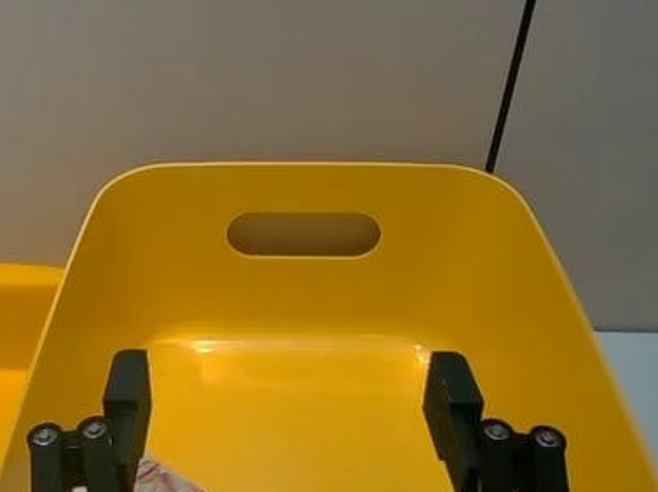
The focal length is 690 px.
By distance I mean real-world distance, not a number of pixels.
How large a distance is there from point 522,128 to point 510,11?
6.0 centimetres

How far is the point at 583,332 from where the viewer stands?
0.273 metres

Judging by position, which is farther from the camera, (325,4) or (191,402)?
(191,402)

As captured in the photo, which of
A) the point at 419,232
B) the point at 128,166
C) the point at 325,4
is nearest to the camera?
the point at 325,4

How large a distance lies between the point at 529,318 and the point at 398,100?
11.5 centimetres

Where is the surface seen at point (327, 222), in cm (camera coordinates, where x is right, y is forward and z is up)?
(-0.2, 37.2, 1.3)

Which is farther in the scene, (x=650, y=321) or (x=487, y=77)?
(x=650, y=321)

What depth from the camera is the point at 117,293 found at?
0.339 m

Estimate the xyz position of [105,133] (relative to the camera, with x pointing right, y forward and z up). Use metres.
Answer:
(-0.111, 0.329, 0.056)

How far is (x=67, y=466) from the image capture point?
13.9 cm

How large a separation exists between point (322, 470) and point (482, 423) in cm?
21.2

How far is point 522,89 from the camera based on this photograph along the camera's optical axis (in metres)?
0.325

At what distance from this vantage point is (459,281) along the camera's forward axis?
37.7 cm

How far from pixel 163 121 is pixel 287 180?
0.068 m

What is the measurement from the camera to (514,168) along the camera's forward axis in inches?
13.93

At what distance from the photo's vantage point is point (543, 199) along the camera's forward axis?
0.368 m

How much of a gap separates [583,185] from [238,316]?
19.7 cm

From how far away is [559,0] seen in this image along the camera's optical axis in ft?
0.976

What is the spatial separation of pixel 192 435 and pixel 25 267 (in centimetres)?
12.4

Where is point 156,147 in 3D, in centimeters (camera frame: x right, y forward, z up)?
(-8.7, 33.6, 4.9)

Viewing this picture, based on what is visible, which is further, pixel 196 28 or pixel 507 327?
pixel 507 327

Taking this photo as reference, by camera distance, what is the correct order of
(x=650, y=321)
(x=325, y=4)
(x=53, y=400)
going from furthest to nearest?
(x=650, y=321) → (x=325, y=4) → (x=53, y=400)

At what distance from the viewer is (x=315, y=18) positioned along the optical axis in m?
0.297
